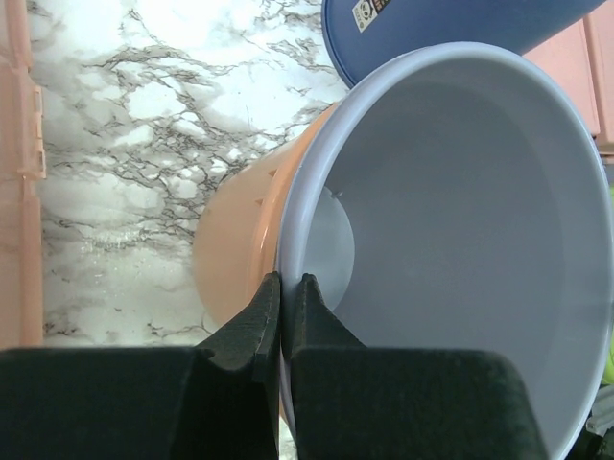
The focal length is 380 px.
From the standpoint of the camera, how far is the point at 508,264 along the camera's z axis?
0.920 feet

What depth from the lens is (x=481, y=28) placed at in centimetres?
36.5

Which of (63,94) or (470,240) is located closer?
(470,240)

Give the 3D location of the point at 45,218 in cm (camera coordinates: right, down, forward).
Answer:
(-24.9, -1.5, 34.9)

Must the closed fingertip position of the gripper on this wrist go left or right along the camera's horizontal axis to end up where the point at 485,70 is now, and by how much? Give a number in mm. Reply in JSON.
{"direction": "right", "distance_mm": 95}

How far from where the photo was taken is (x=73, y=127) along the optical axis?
0.364m

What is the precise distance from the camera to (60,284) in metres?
0.350

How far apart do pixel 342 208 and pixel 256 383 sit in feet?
0.837

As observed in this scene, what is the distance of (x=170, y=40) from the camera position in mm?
410

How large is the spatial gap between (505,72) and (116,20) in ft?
1.274

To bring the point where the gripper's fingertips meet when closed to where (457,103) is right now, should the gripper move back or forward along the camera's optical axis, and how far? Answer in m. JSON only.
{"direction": "forward", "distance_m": 0.069}

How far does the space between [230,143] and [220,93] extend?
0.193ft

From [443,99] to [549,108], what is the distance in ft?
0.197

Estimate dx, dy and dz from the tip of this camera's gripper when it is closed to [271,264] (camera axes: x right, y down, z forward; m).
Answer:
(-0.009, -0.007, 0.006)

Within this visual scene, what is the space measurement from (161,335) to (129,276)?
0.069m

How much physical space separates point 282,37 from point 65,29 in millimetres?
235

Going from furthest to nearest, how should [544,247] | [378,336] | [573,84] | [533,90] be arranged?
[573,84]
[378,336]
[544,247]
[533,90]

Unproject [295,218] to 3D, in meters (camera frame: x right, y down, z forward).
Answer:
(-0.005, -0.006, 0.137)

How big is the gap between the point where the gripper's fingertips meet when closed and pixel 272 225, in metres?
0.027

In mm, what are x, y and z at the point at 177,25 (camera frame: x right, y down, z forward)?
(-147, -233, 415)

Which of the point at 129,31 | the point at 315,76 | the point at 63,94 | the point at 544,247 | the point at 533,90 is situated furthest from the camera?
the point at 315,76

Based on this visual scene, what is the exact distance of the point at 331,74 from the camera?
49.5 cm

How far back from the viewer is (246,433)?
63 mm

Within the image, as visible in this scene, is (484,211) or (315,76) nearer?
(484,211)

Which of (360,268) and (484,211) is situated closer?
(484,211)

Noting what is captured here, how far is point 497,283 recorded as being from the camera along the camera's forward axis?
28.4cm

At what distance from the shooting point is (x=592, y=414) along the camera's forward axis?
2.176ft
